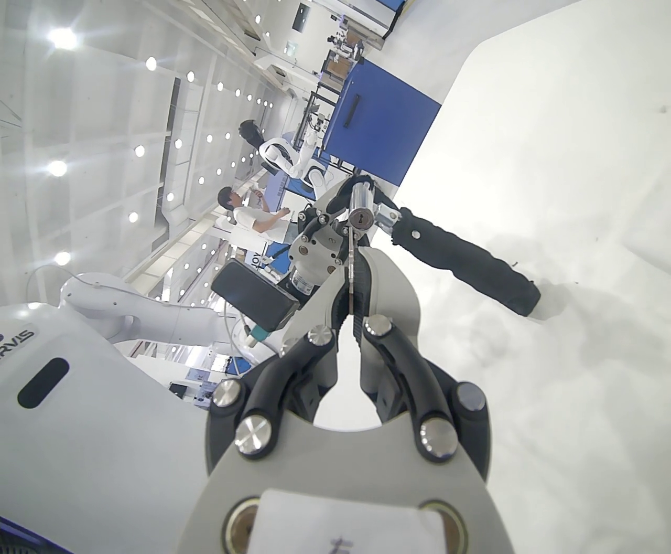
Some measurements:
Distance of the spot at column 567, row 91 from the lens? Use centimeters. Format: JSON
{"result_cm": 31.4}

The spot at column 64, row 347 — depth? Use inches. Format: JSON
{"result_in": 11.8}

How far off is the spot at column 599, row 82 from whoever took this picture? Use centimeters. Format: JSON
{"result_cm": 27.3}

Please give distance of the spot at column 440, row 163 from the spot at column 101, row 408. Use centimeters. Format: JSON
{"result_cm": 72.5}

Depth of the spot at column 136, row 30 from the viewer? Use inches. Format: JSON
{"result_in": 125.0}

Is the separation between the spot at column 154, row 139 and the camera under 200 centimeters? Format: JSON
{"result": false}

